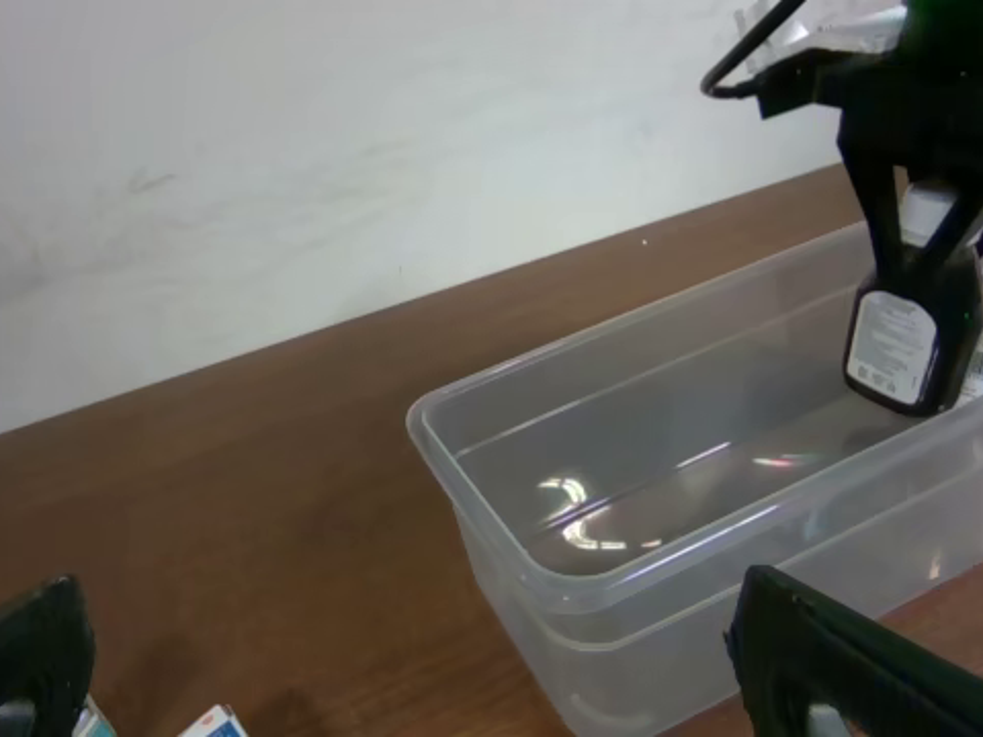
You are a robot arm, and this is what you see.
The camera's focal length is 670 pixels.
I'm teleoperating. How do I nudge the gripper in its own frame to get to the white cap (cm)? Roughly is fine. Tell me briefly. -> You'd move 21 centimetres right, 2 centimetres up and 20 centimetres forward.
